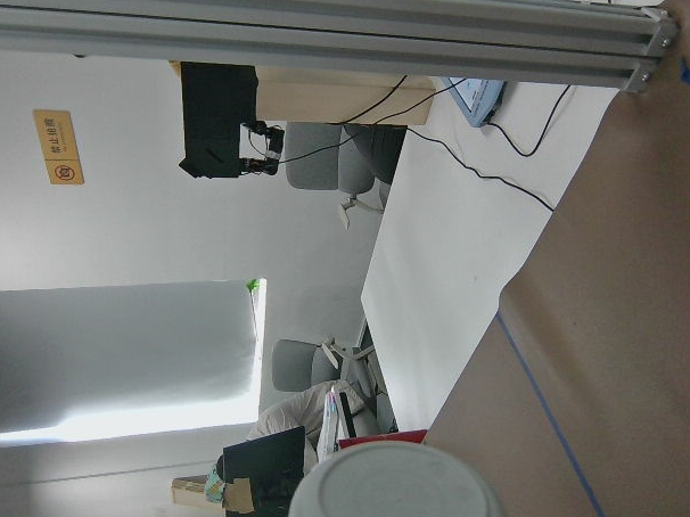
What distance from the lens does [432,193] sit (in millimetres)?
1212

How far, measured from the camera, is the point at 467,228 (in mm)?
1059

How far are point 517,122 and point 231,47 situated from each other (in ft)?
2.024

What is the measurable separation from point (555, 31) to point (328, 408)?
2.061m

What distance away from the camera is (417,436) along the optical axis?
4.075 feet

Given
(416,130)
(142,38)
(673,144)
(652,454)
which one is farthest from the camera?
(416,130)

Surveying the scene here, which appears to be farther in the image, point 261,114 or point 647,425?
point 261,114

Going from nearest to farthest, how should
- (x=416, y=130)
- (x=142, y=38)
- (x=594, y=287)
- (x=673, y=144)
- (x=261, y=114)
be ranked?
(x=142, y=38), (x=673, y=144), (x=594, y=287), (x=261, y=114), (x=416, y=130)

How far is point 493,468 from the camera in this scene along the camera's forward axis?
0.795 meters

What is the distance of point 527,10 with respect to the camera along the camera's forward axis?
0.414 metres

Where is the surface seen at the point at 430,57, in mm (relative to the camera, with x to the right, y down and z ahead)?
(69, -162, 424)

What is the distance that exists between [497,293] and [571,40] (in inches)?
22.97

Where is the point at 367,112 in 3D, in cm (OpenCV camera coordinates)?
(4.9, -32.5, 117.0)

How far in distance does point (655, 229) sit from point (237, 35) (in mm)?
408

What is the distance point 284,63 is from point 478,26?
156 mm

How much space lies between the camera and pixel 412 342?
135.0 cm

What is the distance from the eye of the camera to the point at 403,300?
1402mm

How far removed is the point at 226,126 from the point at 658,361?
926 millimetres

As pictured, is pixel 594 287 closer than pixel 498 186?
Yes

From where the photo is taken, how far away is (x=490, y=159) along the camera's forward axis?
0.963 metres

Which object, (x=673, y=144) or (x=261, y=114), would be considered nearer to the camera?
(x=673, y=144)

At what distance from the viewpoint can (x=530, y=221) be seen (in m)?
0.857

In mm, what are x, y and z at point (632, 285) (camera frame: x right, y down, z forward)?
(284, 26, 522)
